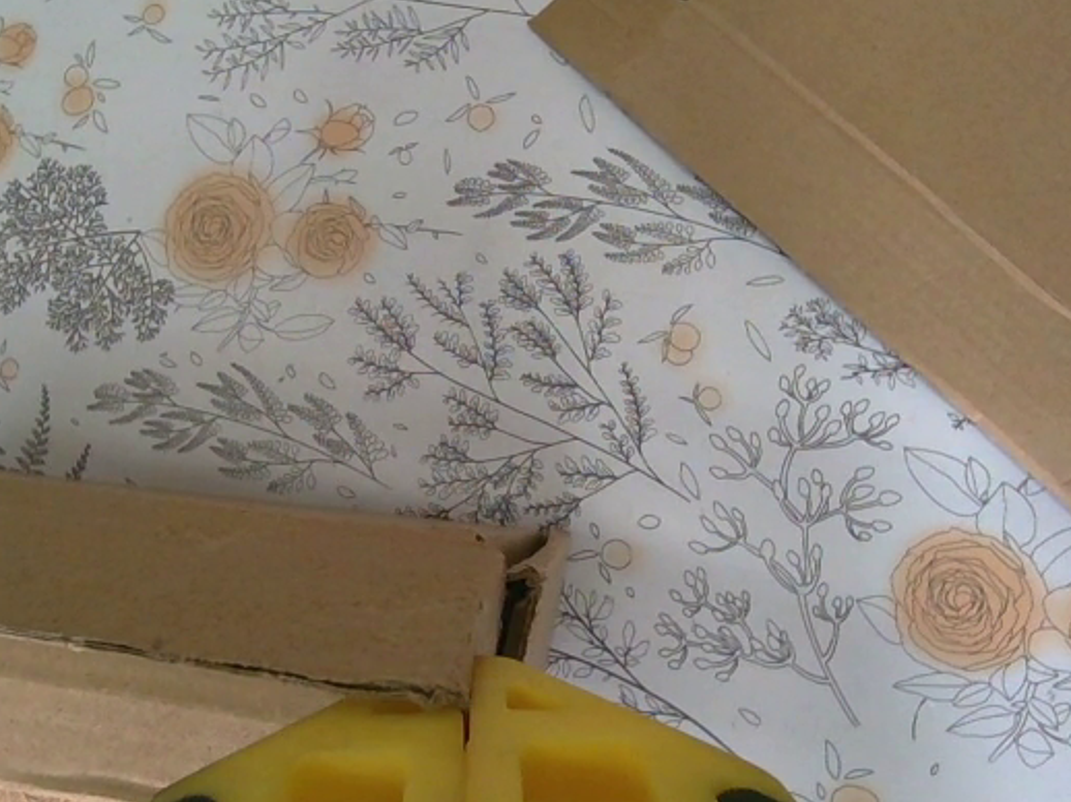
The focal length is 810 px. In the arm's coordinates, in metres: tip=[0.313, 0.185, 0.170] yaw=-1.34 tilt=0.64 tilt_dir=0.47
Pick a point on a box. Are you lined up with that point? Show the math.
Box: at (877, 71)
Going straight down, the gripper lands at: (548, 603)
Error right in the image ≈ 0.104 m
Error up in the image ≈ 0.154 m
Image right, in the arm's axes = (cos(yaw), sin(yaw)) = (cos(-1.34), sin(-1.34)) = (0.229, -0.973)
Image up, in the arm's axes = (-sin(yaw), cos(yaw)) = (0.973, 0.229)
Move = error right × image right + error up × image up = 0.104 × (0.229, -0.973) + 0.154 × (0.973, 0.229) = (0.174, -0.066) m
Goal = tip + move = (0.313, 0.185) + (0.174, -0.066) = (0.487, 0.119) m
Length of the move = √(0.174² + (-0.066)²) = 0.186 m
Lined up (within 0.02 m)? 0.186 ≥ 0.02, so no
